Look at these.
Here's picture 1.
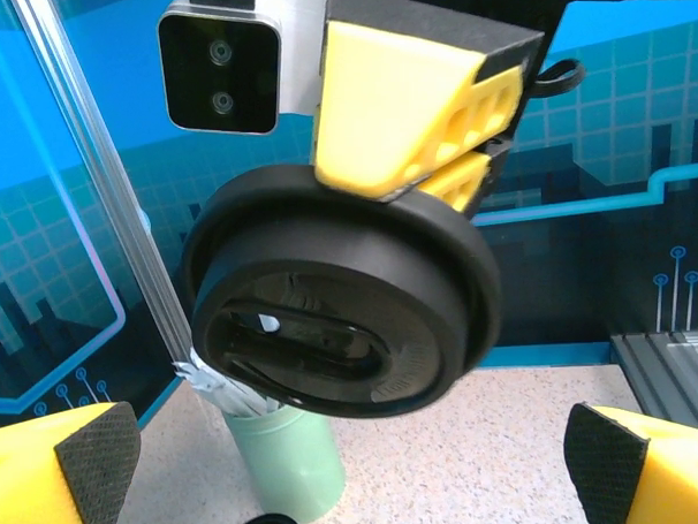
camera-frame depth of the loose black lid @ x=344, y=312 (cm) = 10.4
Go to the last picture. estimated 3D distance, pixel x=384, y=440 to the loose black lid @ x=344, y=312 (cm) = 52.1
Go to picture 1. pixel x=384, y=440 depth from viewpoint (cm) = 57.5
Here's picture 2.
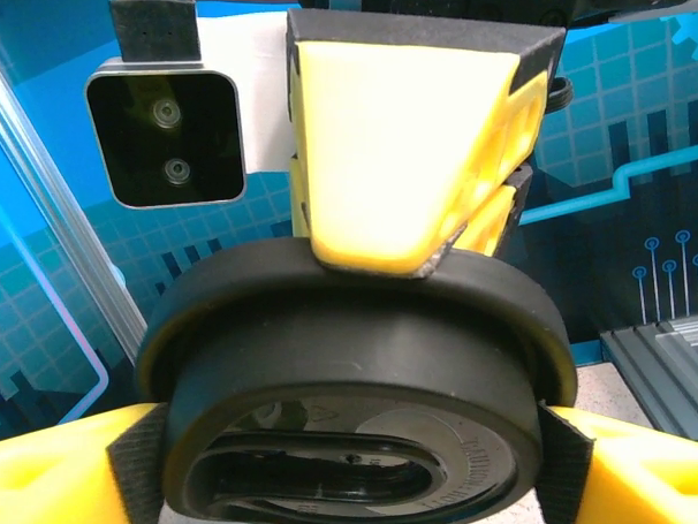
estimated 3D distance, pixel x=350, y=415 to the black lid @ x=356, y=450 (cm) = 1.0
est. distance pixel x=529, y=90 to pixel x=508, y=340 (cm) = 4.5
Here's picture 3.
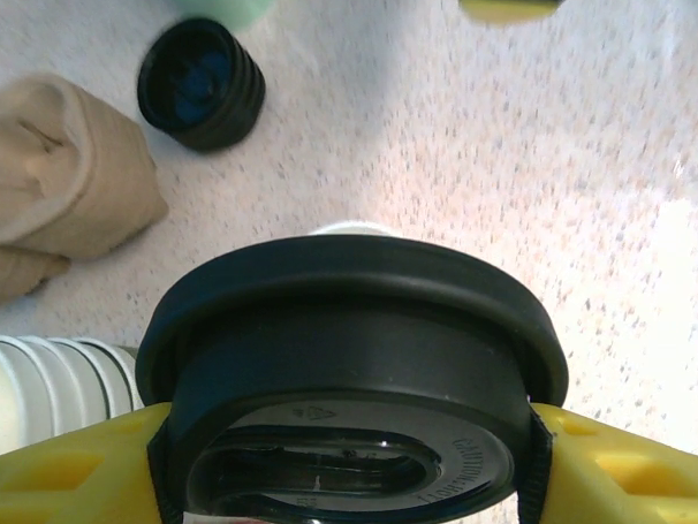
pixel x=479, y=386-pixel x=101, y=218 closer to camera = pixel x=479, y=386
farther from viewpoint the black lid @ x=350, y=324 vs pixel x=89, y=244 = pixel x=89, y=244
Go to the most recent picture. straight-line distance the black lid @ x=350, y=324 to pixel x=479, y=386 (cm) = 2.3
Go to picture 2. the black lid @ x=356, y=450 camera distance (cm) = 7.9
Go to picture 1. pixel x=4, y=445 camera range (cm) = 7.1
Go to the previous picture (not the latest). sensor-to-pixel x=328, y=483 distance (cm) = 9.5
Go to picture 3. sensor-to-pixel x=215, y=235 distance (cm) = 36.4
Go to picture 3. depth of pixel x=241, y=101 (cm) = 32.9
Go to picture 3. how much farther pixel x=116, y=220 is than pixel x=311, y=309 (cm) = 24.3
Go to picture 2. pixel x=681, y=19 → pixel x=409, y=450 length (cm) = 62.4
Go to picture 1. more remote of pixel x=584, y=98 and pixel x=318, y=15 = pixel x=584, y=98
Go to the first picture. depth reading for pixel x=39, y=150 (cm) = 62.7
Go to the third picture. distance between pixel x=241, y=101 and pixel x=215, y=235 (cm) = 10.6
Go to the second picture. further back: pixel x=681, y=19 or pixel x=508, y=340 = pixel x=681, y=19
